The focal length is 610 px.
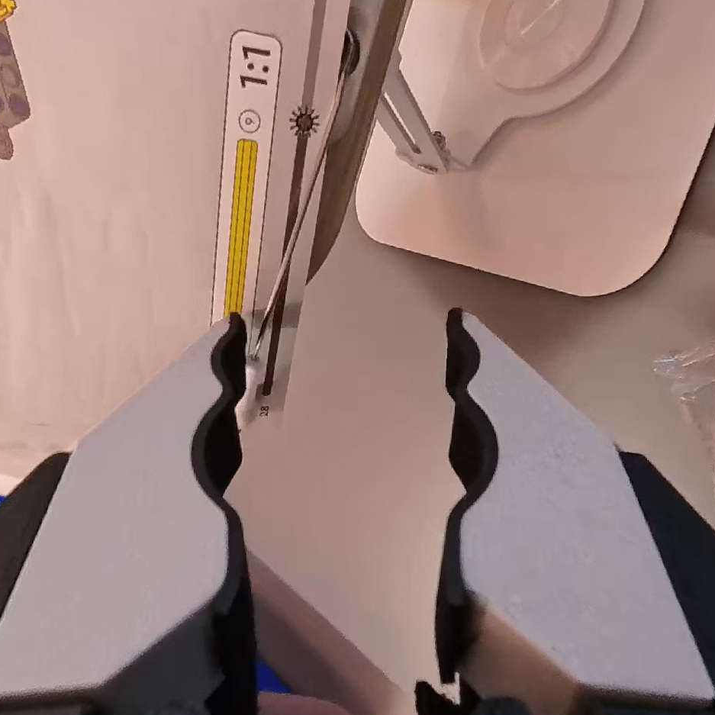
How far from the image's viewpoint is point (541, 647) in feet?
0.210

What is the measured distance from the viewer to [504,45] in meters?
0.300

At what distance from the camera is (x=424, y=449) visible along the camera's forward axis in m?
0.317

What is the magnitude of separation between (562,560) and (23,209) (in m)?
0.130

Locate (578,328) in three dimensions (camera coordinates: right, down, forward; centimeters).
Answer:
(9.8, -1.1, 27.5)

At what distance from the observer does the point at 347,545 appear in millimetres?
341

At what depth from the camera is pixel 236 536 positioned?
0.077 m

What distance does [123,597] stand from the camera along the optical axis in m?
0.069

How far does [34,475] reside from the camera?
0.086 meters

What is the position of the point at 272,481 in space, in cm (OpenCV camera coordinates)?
(-5.3, 8.0, 38.2)

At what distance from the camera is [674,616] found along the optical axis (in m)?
0.068

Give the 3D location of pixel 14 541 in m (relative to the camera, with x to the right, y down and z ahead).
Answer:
(-0.043, 0.024, 0.076)

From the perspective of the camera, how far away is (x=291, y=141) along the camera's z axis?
0.132 m
